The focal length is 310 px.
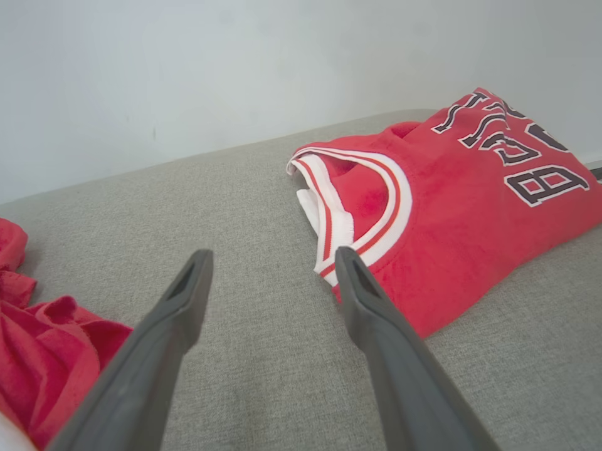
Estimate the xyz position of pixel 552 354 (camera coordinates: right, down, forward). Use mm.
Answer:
(117, 61, 146)

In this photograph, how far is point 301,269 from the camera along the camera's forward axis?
0.198 m

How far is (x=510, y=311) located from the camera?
0.542 ft

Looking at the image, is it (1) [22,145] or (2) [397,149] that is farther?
(1) [22,145]

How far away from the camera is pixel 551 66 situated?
1.862 feet

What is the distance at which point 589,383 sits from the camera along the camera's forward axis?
135 millimetres

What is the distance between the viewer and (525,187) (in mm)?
197

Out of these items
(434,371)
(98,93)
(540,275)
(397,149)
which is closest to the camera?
(434,371)

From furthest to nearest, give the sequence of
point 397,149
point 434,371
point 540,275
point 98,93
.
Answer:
point 98,93
point 397,149
point 540,275
point 434,371

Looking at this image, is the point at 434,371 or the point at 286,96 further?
the point at 286,96

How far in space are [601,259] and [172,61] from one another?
537 millimetres

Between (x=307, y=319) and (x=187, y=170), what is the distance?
248mm

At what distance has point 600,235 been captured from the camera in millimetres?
198

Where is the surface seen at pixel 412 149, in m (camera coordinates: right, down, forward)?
(0.076, -0.052, 0.216)

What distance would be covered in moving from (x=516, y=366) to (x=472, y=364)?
1.9 centimetres

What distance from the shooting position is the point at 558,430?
124 mm

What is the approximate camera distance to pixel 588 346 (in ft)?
0.480

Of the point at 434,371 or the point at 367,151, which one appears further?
the point at 367,151

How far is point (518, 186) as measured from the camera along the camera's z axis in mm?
197

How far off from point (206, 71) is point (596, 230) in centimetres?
50.0

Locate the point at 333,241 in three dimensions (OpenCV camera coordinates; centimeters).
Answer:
(1.8, 0.9, 17.7)

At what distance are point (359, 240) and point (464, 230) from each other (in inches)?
2.33

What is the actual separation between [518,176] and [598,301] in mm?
83
